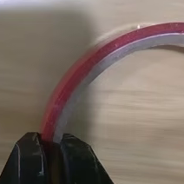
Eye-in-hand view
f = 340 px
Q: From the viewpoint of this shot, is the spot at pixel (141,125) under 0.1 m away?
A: No
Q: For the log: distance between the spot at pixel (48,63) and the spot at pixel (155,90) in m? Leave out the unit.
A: 0.047
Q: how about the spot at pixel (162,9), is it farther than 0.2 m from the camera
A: No
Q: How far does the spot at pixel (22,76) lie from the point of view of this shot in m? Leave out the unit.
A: 0.139
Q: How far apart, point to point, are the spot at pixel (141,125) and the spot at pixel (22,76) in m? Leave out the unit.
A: 0.055
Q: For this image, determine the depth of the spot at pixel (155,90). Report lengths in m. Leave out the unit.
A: 0.153
